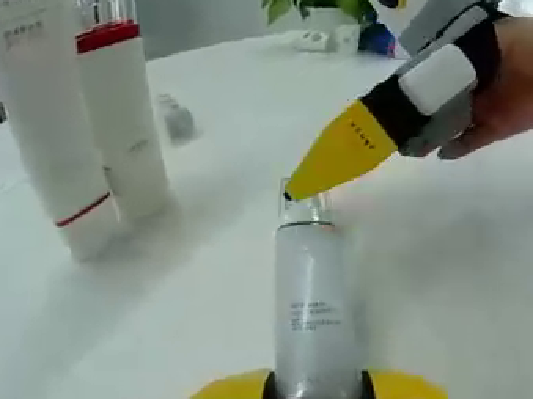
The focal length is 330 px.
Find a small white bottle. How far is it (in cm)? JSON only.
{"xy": [319, 360], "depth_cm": 9.6}
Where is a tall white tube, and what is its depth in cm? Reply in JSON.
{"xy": [47, 121], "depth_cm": 12.5}
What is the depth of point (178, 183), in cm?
24.8
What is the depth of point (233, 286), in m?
0.163
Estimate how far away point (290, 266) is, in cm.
12.4
